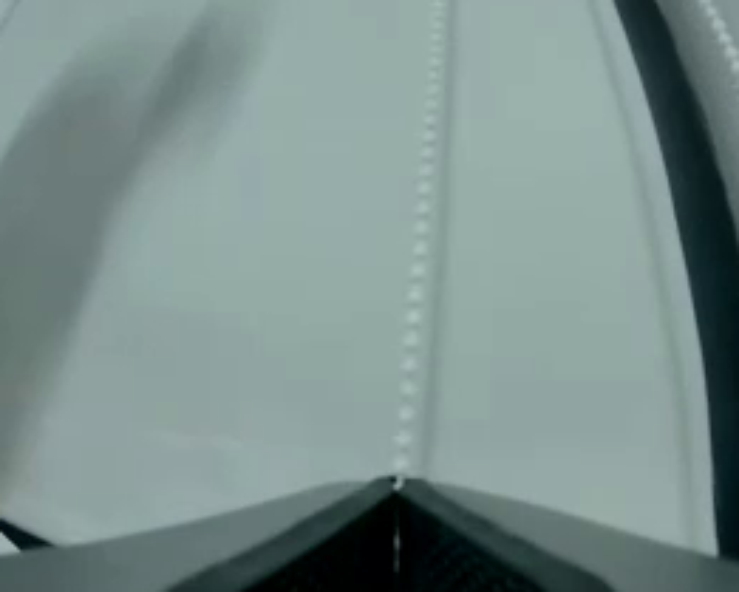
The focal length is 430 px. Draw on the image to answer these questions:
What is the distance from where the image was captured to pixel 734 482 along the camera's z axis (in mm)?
149

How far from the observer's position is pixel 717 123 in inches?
6.77

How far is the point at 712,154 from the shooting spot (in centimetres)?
18.0

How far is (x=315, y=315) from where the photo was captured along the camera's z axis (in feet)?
0.711

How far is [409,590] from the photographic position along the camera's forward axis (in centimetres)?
10.1

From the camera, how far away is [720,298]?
0.549ft

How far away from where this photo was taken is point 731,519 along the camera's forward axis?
5.74 inches

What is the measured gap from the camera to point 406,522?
10.1 centimetres
